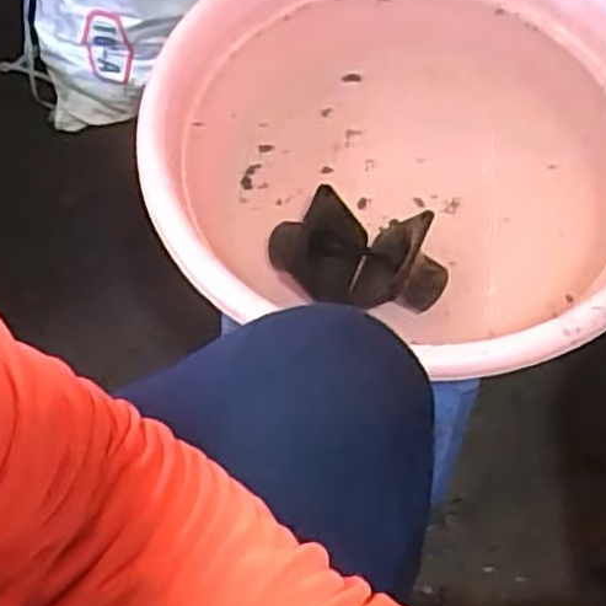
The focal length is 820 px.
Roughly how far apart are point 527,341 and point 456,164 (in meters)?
0.255

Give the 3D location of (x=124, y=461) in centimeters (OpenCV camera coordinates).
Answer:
(-7.3, 6.5, 33.1)

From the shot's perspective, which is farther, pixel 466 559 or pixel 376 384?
pixel 466 559

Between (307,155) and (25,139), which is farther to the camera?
(25,139)

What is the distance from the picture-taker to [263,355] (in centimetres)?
43.1

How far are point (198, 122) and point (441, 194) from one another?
0.229 m

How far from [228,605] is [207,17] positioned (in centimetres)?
55.9

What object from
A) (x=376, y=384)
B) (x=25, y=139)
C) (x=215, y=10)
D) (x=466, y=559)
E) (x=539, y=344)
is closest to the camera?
(x=376, y=384)

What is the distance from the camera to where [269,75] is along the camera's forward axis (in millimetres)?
773

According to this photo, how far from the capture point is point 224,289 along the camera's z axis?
0.609 metres

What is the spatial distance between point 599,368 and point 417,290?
730 millimetres

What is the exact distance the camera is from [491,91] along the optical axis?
792 millimetres

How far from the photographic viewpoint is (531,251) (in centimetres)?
75.3

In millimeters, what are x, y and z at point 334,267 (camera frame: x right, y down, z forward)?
(27, -30, 711)

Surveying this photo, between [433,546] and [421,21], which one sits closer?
[421,21]

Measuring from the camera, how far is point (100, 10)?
4.071 feet

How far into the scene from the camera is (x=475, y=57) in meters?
0.794

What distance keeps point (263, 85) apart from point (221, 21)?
0.213ft

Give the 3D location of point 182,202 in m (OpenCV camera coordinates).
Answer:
(-0.092, -0.076, 0.632)

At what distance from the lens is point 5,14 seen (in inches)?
55.07

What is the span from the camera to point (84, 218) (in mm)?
1502

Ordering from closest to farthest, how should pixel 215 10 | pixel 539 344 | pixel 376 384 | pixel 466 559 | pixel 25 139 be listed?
1. pixel 376 384
2. pixel 539 344
3. pixel 215 10
4. pixel 466 559
5. pixel 25 139
